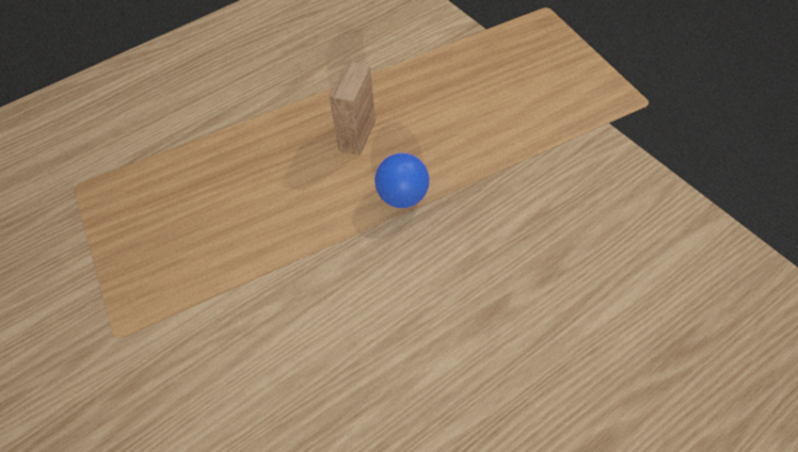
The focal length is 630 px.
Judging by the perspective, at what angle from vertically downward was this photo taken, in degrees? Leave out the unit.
34

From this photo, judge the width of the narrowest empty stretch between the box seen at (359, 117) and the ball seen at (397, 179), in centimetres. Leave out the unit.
4.7

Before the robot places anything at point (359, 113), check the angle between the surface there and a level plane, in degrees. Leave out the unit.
90

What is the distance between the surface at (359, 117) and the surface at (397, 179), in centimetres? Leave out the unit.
9.3

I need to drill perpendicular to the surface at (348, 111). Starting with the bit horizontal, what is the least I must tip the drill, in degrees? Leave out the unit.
0

